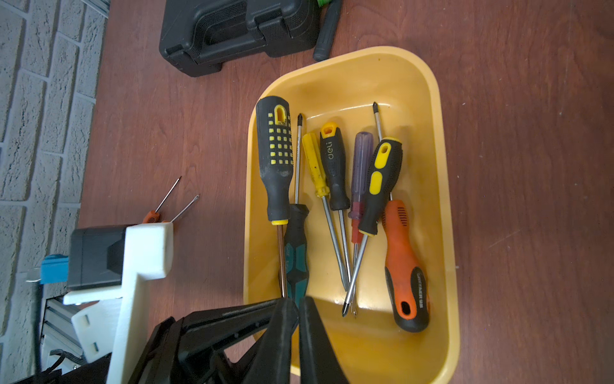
Between the spot at pixel (141, 200) and the spot at pixel (229, 163), the object deeper in the scene is the spot at pixel (141, 200).
Given the spot at pixel (422, 52) and the spot at pixel (138, 294), the farther one from the lens is the spot at pixel (422, 52).
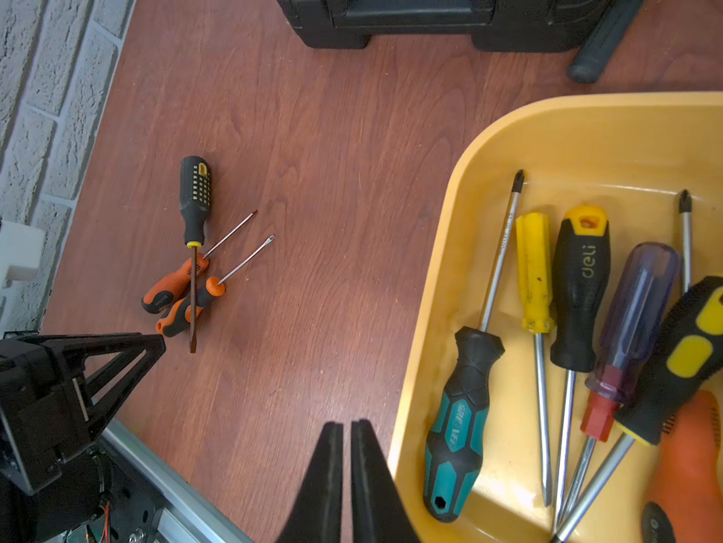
Between the spot at pixel (266, 249) and the spot at pixel (382, 396), the object deeper in the scene is the spot at pixel (266, 249).
Given the spot at pixel (311, 392) and the spot at pixel (232, 235), the farther one from the lens is the spot at pixel (232, 235).
